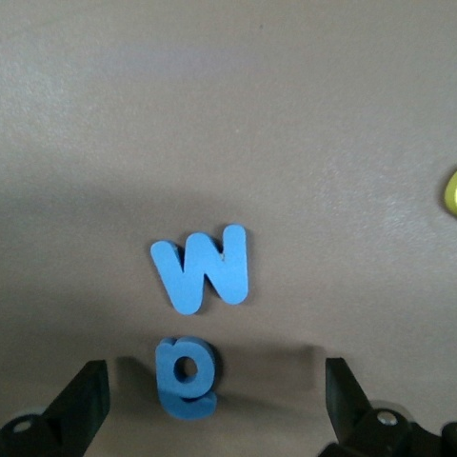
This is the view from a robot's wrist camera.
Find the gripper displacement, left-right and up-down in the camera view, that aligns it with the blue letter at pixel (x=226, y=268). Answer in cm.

right: 0.4; up: 4.6

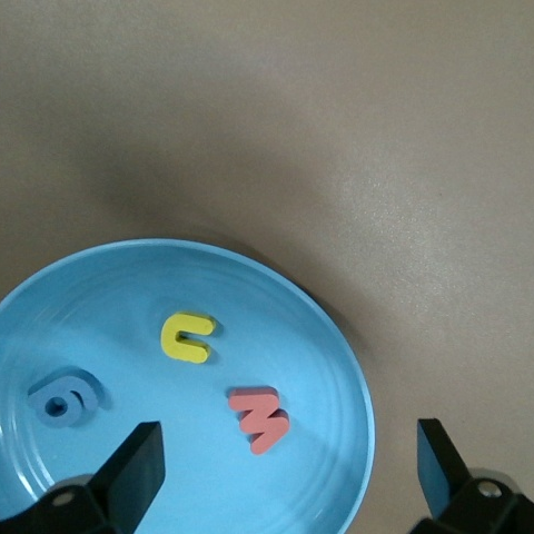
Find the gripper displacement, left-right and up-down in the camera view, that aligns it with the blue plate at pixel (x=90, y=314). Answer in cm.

left: 9.9; up: 3.3

